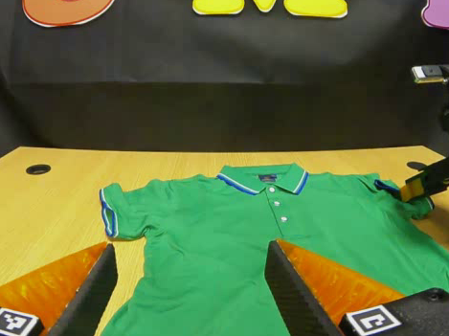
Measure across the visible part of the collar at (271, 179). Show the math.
Actual size ≈ 15.3 cm
Opposite edges: (219, 179), (306, 179)
Size in the image = 306 − 219 = 87 px
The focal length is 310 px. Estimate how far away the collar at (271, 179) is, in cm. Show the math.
Depth = focal length × actual size / size in the image = 310 × 15.3 / 87 = 54.5 cm
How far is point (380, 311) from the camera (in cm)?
6.4
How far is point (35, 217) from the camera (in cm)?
37.7
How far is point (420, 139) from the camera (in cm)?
61.7
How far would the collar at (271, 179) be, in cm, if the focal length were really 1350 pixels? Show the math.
Depth = focal length × actual size / size in the image = 1350 × 15.3 / 87 = 237.4 cm
